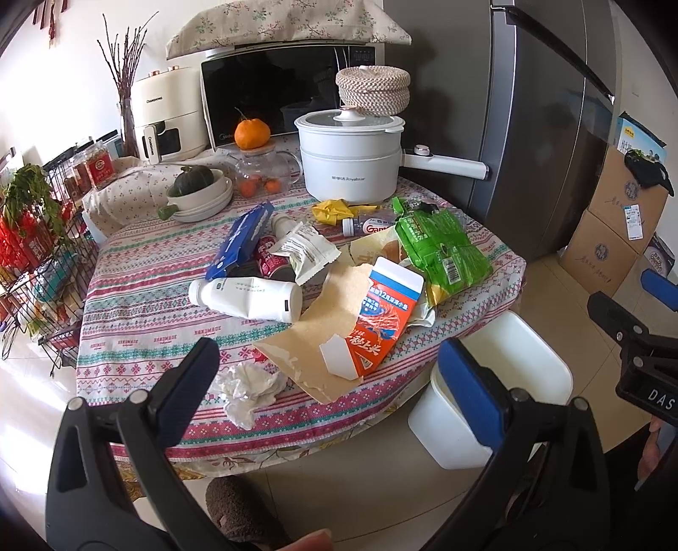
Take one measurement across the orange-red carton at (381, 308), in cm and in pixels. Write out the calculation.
Real size ~ 14.3 cm
Edge pixels: (338, 376), (407, 269)
Apparent size = sqrt((407 - 338)**2 + (376 - 269)**2) = 127 px
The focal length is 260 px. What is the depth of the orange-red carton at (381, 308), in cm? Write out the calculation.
Distance from the camera = focal length * real size / apparent size = 260 * 14.3 / 127 = 29.3 cm
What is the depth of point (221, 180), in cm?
53.3
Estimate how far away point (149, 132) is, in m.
0.501
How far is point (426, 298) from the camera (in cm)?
29.2
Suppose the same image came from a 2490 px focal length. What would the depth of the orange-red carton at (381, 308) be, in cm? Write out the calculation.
Distance from the camera = focal length * real size / apparent size = 2490 * 14.3 / 127 = 280.4 cm
